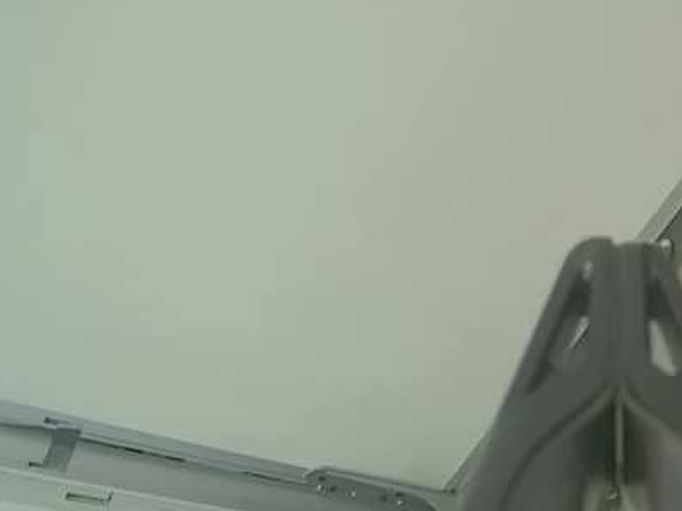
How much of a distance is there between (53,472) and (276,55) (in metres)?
0.44

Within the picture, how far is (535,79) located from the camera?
685 millimetres

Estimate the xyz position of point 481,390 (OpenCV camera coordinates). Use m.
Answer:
(0.151, 0.148, 0.920)

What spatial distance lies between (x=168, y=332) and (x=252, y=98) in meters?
0.27

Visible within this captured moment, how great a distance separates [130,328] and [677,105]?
552mm

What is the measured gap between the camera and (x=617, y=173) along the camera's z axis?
0.74 m

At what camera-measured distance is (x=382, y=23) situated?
2.186 ft

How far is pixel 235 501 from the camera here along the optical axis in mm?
901

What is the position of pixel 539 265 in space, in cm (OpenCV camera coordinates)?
(19.0, 1.2, 80.9)

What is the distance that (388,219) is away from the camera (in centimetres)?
78.5

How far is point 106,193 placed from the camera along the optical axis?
783 mm

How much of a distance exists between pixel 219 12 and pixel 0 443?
0.46m

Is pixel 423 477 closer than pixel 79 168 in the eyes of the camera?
No

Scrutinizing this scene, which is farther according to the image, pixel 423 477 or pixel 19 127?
pixel 423 477

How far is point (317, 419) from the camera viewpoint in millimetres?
955

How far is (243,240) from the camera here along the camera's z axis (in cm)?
80.8

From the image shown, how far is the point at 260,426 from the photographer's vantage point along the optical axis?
3.159 feet

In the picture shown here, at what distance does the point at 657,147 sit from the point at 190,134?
399 millimetres

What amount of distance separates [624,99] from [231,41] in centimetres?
32.3

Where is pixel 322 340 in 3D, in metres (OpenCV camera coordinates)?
(-0.015, 0.084, 0.882)
